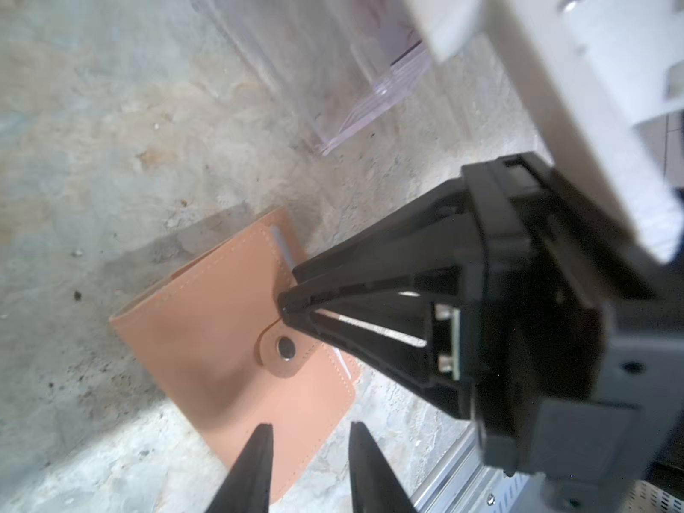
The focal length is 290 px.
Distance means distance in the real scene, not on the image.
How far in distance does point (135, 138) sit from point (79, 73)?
2.4cm

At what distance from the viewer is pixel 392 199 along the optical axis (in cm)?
19.3

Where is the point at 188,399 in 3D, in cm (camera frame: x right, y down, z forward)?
(-5.8, 5.1, 10.0)

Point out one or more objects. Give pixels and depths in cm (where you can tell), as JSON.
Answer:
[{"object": "clear acrylic stand", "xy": [385, 75]}, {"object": "card holder", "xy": [220, 338], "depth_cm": 10.8}]

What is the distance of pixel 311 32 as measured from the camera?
0.150 m

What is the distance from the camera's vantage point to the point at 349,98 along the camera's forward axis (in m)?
0.167

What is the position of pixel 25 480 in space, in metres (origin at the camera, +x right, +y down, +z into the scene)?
(-0.109, 0.072, 0.082)

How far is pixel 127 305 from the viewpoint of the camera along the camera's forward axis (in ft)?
0.326

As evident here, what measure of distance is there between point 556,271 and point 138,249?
0.439 feet

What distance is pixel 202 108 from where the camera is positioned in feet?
0.387

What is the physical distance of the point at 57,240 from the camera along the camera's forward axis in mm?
88

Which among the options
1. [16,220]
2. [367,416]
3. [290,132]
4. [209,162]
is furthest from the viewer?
[367,416]

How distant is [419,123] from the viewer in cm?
20.6

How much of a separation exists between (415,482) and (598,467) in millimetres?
192

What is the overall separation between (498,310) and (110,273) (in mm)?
130

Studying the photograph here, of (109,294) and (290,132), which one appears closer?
(109,294)

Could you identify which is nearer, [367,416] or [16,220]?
[16,220]

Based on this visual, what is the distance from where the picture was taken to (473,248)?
80 millimetres
